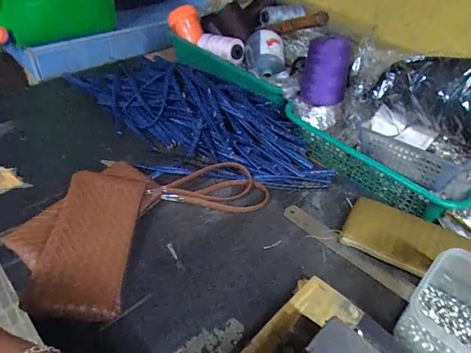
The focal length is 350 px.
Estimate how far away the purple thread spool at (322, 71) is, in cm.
65.4
